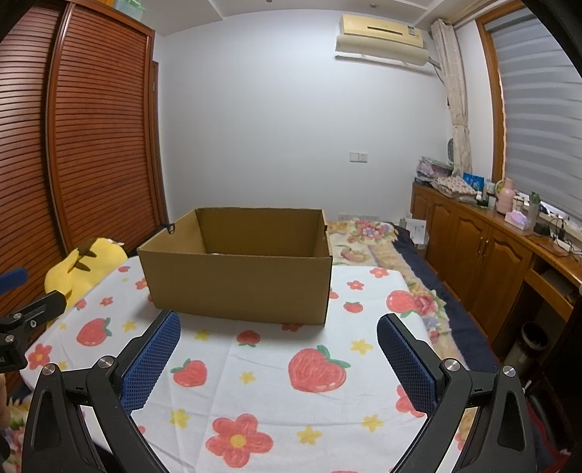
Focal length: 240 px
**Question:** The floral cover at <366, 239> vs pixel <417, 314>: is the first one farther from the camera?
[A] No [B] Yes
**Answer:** B

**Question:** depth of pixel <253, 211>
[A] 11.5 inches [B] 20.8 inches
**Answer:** B

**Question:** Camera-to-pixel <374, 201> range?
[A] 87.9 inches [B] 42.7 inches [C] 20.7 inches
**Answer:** A

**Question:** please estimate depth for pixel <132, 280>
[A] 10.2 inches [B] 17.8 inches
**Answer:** B

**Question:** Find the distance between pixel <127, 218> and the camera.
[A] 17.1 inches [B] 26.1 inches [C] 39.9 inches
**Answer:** C

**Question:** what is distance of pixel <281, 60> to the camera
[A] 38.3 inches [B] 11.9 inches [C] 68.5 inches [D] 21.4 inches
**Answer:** C

